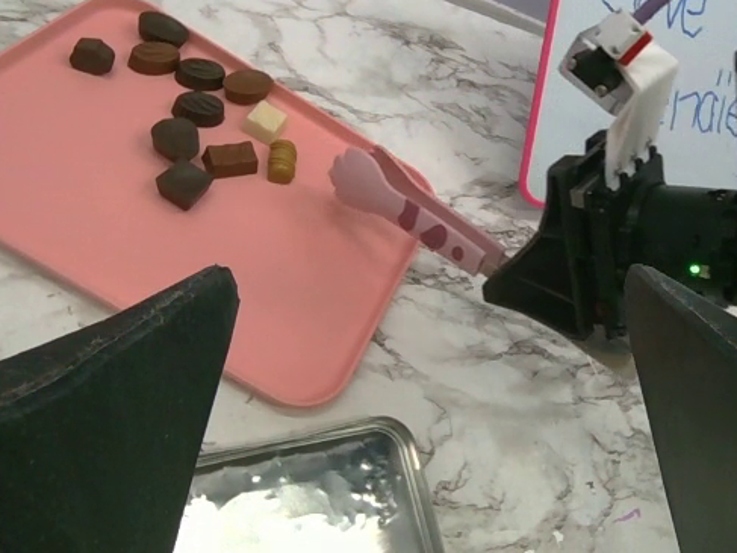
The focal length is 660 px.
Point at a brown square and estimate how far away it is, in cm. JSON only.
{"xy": [229, 158], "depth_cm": 45.7}
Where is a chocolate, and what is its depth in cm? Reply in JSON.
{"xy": [197, 106], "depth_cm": 46.9}
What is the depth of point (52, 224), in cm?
39.2
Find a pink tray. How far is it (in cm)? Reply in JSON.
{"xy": [18, 150], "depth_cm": 40.8}
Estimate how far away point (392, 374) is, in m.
0.438
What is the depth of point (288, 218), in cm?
46.6
